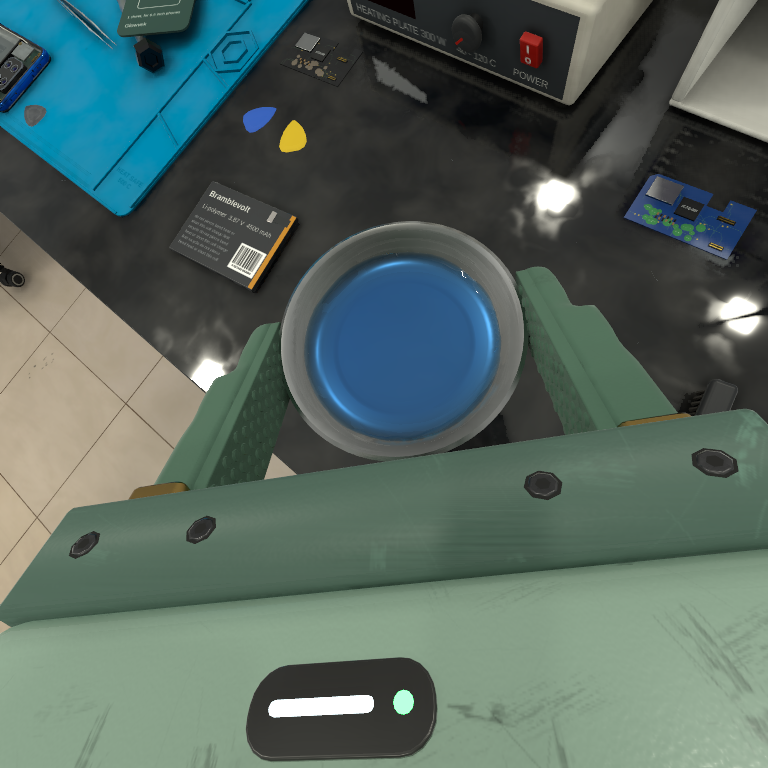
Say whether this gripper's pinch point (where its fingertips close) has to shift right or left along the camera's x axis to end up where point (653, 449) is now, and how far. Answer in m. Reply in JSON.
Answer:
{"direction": "right", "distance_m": 0.031}

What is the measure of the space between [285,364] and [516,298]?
0.076m

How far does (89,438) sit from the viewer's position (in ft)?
4.150

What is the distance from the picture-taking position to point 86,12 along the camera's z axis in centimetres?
42.9

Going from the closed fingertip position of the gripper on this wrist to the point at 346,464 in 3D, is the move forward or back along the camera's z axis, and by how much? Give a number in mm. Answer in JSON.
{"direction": "forward", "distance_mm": 123}

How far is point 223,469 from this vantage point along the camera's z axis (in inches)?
4.00

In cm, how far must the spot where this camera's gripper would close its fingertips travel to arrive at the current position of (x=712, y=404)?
18.2

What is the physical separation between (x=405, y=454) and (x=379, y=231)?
0.075m

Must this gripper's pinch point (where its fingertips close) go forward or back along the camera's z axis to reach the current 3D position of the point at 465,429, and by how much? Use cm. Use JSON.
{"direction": "back", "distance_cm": 2.3}

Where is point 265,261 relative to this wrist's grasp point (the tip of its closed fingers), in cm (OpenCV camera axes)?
(-9.1, -6.7, 16.5)

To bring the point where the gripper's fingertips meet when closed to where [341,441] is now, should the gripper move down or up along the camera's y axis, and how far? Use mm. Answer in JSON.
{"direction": "down", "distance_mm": 39}

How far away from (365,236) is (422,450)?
0.075 metres

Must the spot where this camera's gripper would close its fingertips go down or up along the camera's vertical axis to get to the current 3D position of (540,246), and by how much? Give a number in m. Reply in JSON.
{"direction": "up", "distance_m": 0.067}

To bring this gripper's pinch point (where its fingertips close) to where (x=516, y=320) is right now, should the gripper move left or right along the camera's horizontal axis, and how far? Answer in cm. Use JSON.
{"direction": "right", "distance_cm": 3.5}

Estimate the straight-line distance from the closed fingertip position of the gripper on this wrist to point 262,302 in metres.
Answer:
0.191

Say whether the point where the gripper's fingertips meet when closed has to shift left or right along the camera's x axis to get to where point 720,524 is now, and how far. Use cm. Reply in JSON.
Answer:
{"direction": "right", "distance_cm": 3.2}

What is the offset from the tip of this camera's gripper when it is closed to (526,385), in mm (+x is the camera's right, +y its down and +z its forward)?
(80, 22, 112)

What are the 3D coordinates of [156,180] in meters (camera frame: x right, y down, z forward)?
(-0.187, -0.167, 0.360)

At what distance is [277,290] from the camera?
31.4 centimetres

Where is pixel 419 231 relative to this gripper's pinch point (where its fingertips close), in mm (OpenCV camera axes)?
(7, -30, -5)
